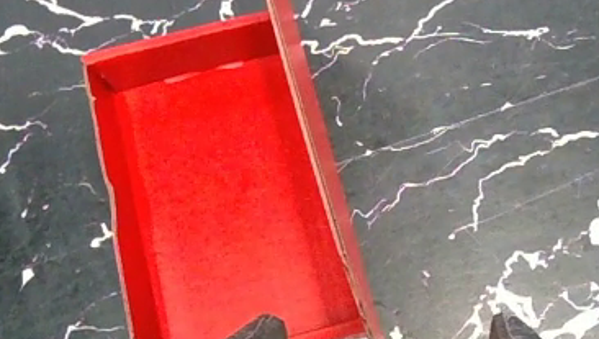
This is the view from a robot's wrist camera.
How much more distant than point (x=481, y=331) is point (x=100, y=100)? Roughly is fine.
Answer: around 4 centimeters
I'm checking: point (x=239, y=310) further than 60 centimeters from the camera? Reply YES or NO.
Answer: NO
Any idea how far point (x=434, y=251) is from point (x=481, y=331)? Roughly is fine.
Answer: around 4 centimeters
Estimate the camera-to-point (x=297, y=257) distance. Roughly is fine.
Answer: around 27 centimeters
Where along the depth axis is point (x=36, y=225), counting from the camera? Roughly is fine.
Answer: around 30 centimeters
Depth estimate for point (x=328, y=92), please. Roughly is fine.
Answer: around 30 centimeters
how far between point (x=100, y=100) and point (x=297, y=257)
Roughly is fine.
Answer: around 10 centimeters
